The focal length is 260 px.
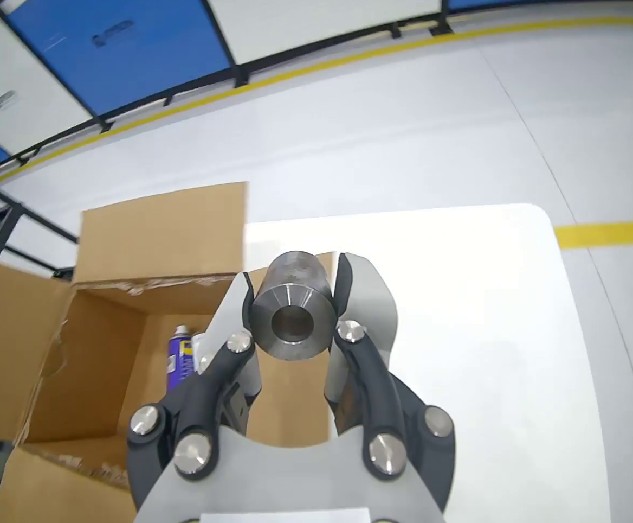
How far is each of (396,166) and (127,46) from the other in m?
2.20

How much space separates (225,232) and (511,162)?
1.42 m

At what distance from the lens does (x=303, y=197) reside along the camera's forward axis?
4.553ft

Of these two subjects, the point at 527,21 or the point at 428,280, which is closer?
the point at 428,280

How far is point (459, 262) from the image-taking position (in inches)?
16.60

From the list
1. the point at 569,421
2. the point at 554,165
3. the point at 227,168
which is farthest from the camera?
the point at 227,168

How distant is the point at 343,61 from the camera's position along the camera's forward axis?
1868 millimetres

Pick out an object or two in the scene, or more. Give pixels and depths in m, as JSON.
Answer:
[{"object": "can", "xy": [180, 352], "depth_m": 0.414}, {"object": "grey metal cylinder", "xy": [295, 315], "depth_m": 0.109}]

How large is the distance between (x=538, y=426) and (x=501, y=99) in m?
1.70

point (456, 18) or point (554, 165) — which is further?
point (456, 18)

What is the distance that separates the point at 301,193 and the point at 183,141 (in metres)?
1.12

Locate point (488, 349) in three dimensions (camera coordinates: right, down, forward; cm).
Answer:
(23.1, 12.1, 36.1)

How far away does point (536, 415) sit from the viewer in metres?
0.32

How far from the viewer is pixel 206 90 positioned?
2107 mm

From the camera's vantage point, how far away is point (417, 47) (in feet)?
5.76

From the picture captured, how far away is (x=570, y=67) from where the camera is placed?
141.0 centimetres

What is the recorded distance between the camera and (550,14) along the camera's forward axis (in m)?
1.64

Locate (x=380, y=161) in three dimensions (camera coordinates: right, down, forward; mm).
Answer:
(327, -510, 1387)
